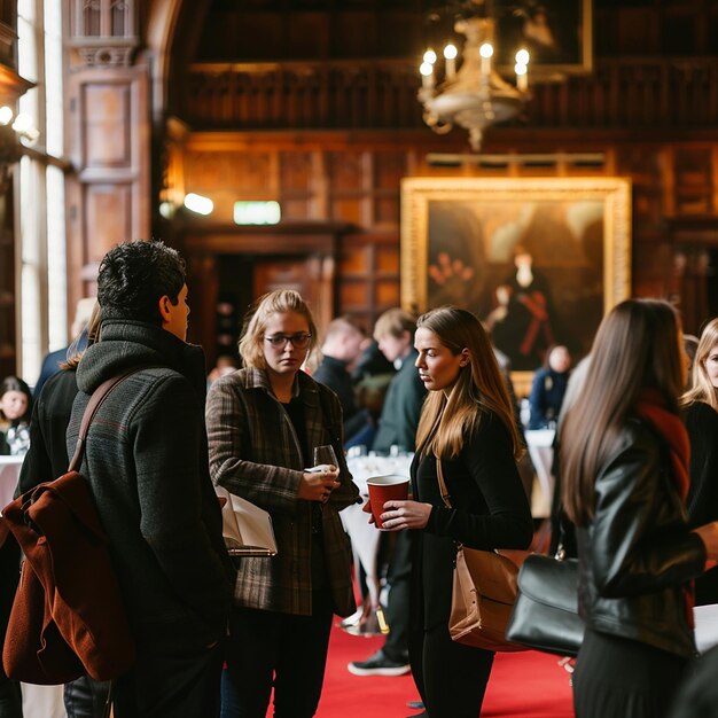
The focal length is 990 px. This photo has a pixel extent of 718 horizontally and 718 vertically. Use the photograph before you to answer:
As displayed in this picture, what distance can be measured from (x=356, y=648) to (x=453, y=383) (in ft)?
9.39

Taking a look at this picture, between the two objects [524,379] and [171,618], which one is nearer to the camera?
[171,618]

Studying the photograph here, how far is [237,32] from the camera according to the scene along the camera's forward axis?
499 inches

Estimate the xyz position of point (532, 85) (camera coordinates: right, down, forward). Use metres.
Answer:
(2.15, -3.39, 12.32)

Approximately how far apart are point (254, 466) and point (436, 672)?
0.79m

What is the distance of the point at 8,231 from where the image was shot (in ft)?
28.5

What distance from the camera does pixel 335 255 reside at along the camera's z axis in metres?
12.3

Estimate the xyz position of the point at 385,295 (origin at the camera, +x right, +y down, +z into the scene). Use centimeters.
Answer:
(34, -80, 1241)

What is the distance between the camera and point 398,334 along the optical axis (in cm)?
649

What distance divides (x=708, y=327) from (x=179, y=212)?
9332mm

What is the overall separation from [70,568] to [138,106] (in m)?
9.19

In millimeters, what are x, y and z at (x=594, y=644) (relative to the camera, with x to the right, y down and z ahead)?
(470, 568, 1979)

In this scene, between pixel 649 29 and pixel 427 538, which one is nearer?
pixel 427 538

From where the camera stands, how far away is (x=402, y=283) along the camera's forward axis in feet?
40.3

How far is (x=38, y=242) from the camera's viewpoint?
1018 cm

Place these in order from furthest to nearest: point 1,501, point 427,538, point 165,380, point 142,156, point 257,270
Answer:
point 257,270
point 142,156
point 1,501
point 427,538
point 165,380

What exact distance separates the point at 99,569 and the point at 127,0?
369 inches

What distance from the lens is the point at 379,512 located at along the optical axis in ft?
8.97

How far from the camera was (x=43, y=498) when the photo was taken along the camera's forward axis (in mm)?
2186

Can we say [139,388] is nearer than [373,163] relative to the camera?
Yes

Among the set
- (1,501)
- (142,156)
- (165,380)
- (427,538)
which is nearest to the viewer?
(165,380)

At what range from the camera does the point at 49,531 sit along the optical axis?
2.17 metres

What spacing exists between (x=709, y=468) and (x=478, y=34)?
7359mm
